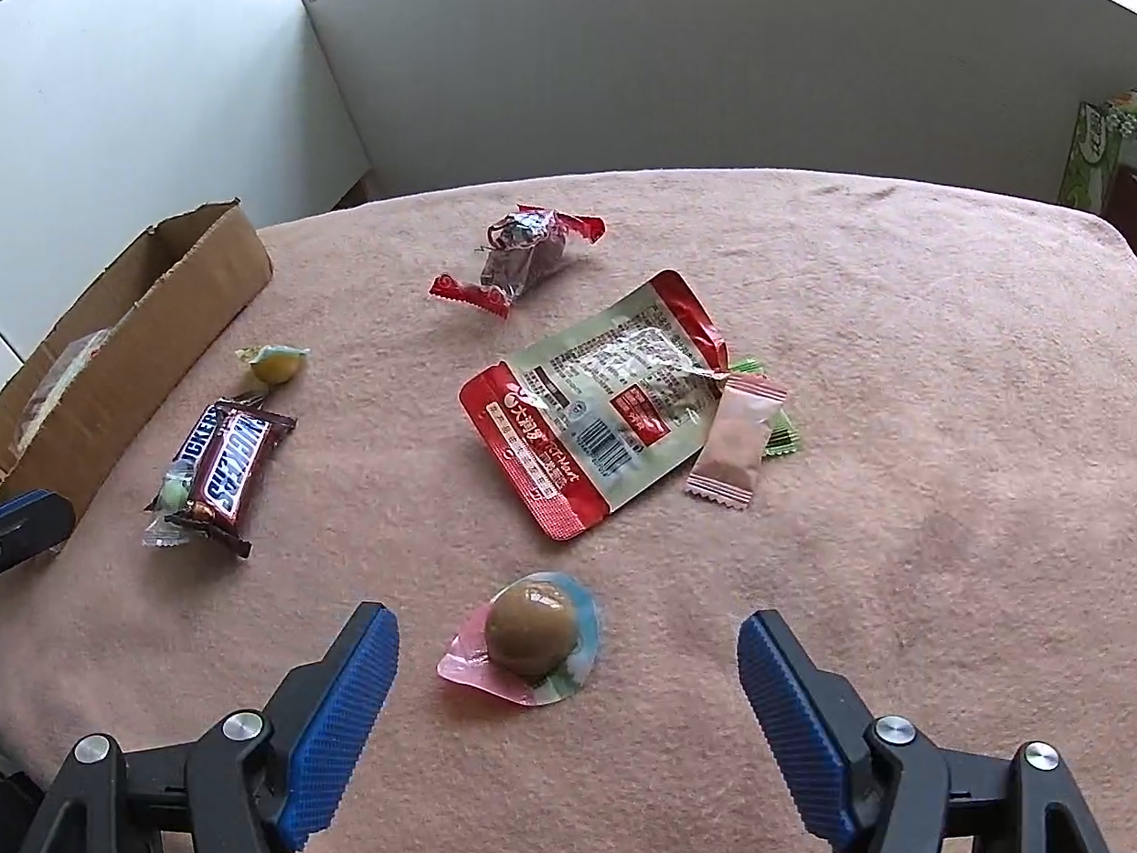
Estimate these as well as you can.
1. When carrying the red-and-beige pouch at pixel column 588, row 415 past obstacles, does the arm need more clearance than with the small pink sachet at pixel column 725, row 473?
Yes.
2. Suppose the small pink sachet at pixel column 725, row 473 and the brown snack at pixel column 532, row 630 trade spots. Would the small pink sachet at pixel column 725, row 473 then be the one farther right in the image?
No.
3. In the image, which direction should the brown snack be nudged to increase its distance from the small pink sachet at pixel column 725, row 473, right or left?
Left.
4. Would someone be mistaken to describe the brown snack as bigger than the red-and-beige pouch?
Yes.
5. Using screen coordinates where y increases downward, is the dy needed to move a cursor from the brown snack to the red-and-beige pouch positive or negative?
Negative.
